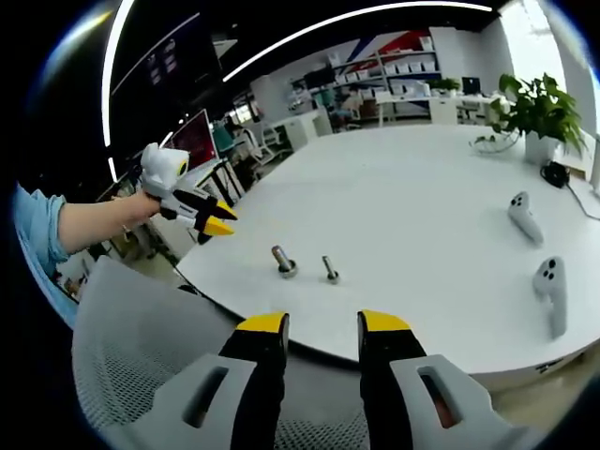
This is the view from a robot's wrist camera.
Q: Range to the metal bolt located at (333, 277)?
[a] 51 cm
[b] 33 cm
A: [b] 33 cm
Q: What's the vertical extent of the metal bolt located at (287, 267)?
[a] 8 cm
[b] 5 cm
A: [b] 5 cm
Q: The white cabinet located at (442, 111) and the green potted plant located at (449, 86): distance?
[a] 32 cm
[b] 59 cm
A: [b] 59 cm
